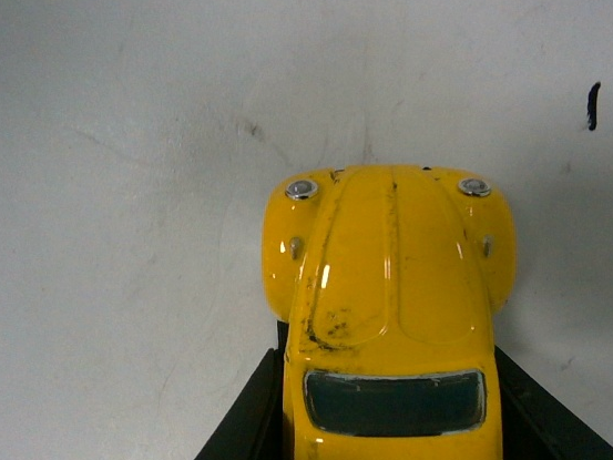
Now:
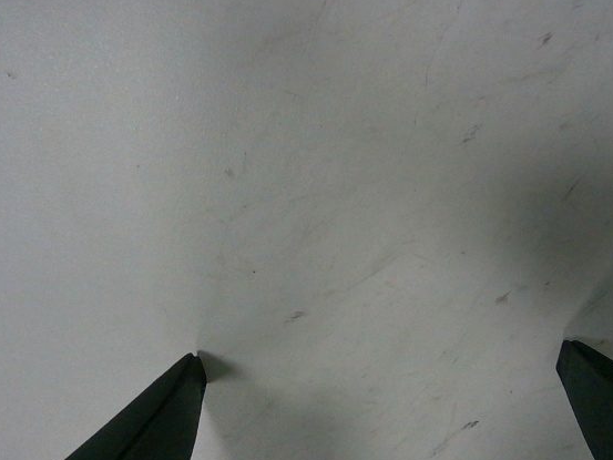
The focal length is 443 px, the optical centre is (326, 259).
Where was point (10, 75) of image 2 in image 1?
out of view
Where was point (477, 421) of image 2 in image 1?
out of view
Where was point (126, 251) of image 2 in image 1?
out of view
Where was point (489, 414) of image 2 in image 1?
out of view
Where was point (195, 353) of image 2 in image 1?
on the gripper
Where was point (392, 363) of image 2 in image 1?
out of view
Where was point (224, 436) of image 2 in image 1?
out of view
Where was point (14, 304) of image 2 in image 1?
out of view
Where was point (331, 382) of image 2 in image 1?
out of view
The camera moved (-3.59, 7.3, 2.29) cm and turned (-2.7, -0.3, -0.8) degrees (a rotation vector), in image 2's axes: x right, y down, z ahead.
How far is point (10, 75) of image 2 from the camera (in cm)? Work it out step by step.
Match in image 1: out of view, so can't triangulate
Depth ≈ 8.8 cm
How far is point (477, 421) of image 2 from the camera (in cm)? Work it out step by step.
Match in image 1: out of view, so can't triangulate
Depth ≈ 10.8 cm
